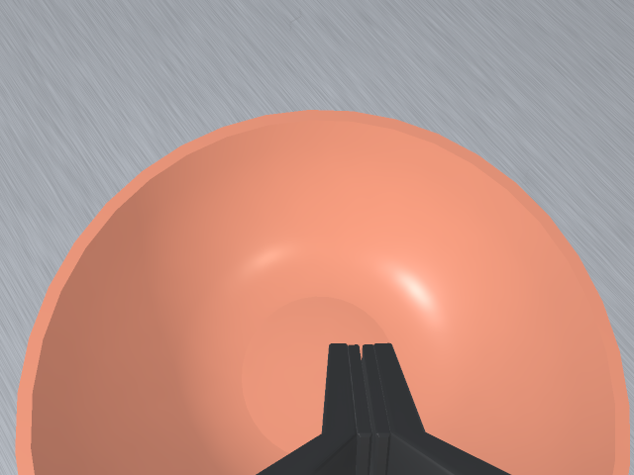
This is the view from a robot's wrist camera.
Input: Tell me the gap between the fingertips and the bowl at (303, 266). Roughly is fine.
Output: 2 inches
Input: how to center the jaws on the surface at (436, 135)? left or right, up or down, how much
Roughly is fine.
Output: right by 1 inch and up by 2 inches
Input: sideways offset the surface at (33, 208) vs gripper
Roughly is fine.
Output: left by 4 inches
